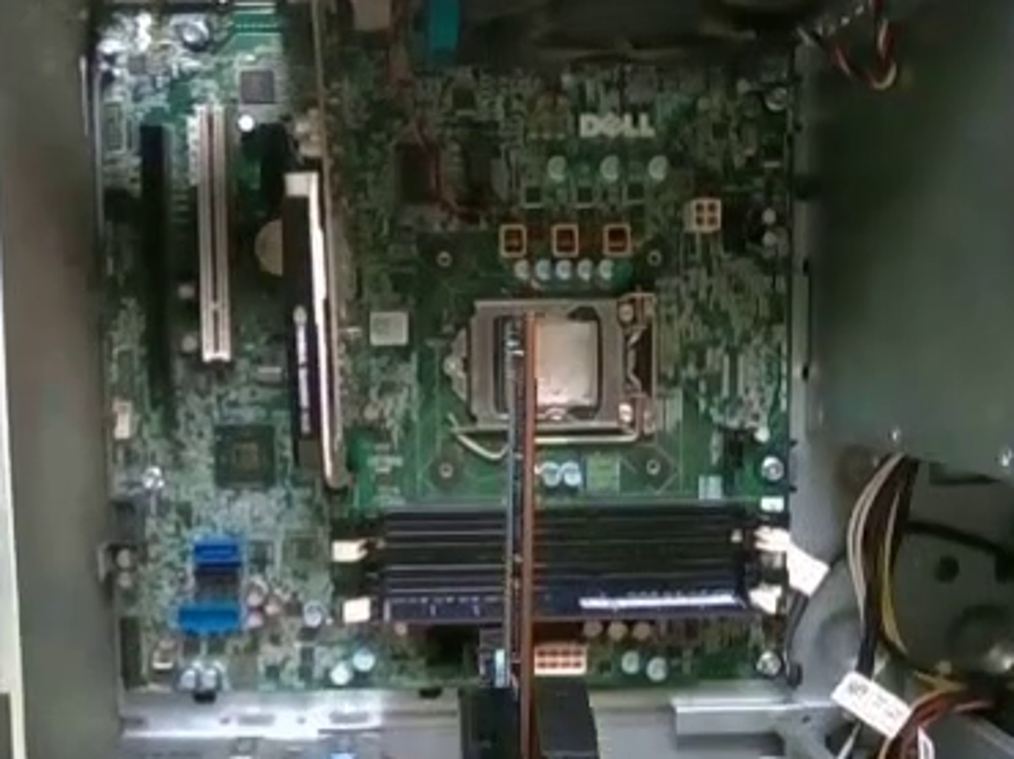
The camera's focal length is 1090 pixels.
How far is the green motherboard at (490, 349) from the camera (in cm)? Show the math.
Physical size ~ 24.4 cm
Endpoints: (108, 349), (787, 349)
Size in the image = 787 - 108 = 679 px
Depth = focal length * physical size / size in the image = 1090 * 24.4 / 679 = 39.2 cm
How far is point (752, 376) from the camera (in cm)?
39.1
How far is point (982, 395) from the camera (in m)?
0.275
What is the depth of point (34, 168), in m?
0.326
